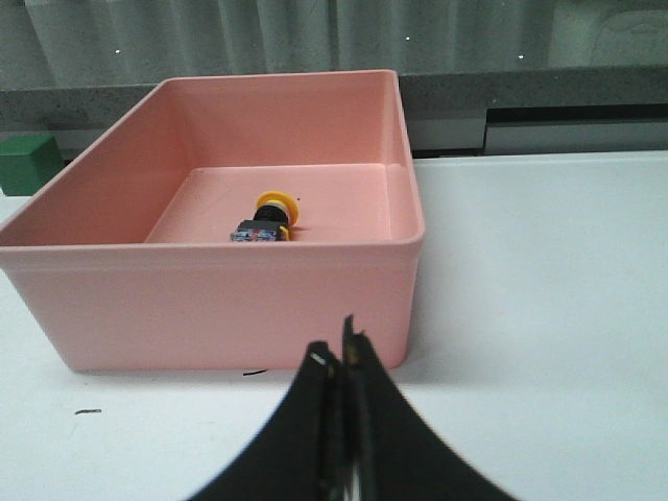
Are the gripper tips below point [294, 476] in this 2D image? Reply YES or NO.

NO

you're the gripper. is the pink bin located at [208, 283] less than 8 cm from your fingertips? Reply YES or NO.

NO

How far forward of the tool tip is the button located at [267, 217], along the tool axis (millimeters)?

about 305 mm

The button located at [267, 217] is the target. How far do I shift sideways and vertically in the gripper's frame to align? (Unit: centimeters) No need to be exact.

left 6 cm, then down 6 cm

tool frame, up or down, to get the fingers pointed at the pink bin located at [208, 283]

down

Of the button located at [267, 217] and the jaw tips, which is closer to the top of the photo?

the button located at [267, 217]

